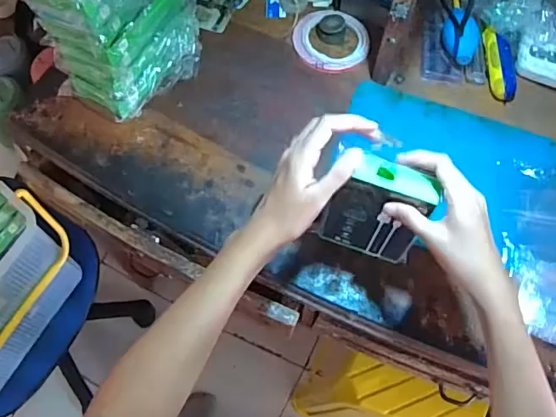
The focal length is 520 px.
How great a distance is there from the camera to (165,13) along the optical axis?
0.602m

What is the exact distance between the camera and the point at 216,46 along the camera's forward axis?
67.6cm

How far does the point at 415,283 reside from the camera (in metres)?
0.566

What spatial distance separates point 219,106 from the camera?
647 mm

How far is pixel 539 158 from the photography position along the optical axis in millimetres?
617

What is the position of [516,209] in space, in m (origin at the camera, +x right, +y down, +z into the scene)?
(0.286, 0.011, 0.588)

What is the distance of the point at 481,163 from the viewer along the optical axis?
24.13 inches

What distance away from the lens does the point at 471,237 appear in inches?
15.92

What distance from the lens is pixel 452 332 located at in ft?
1.772

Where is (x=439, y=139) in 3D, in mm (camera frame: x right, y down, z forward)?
(202, -82, 626)

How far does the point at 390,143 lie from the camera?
2.025 feet
